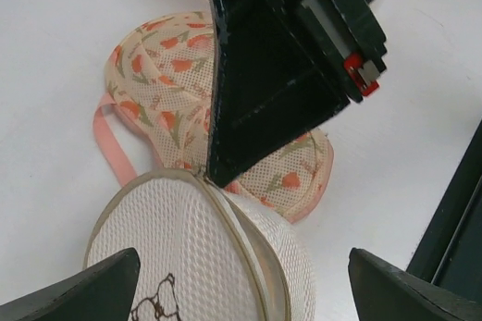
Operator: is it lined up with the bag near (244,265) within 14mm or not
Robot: no
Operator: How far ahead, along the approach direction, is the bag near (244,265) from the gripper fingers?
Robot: 15mm
